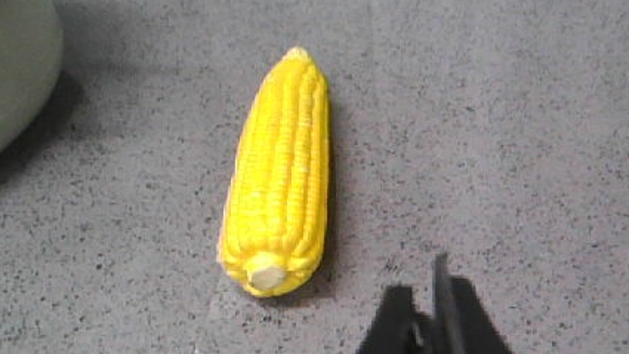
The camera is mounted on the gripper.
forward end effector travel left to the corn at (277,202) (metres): 0.20
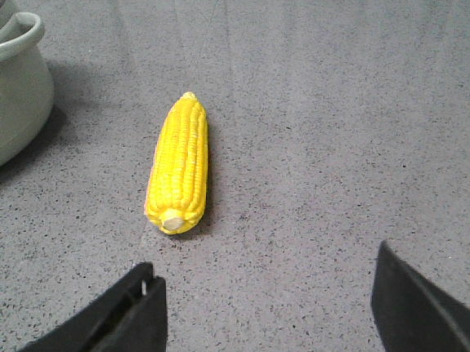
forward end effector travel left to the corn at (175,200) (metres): 0.19
